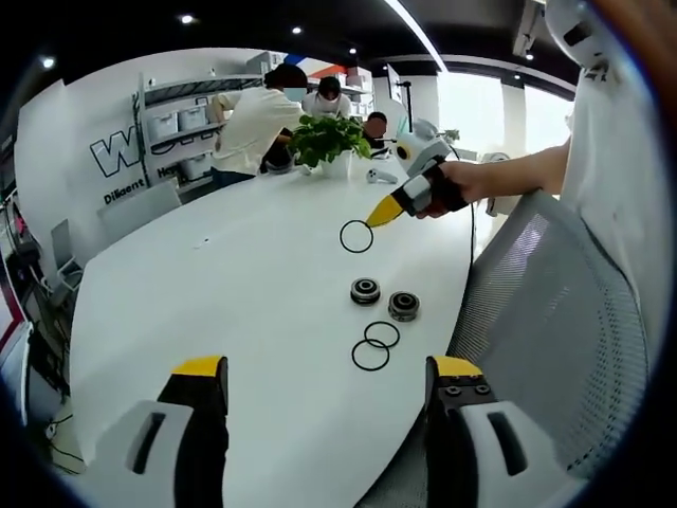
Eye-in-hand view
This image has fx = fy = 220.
Point x=217, y=327 is it farther from camera than point x=167, y=185? Return a boolean. False
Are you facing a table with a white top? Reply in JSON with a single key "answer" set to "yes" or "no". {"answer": "yes"}
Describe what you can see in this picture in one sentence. A white table holds thin black rings, two small round metal parts and a leafy green plant, while a person's arm reaches in from the right with a yellow-tipped gripper and other people work in the background.
Ranking point x=485, y=401 and the point at x=330, y=138 by distance from the camera, which comes out farther? The point at x=330, y=138
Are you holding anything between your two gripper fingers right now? No, nothing is held.
What is the distance between the camera and point x=451, y=249? 16.2 in
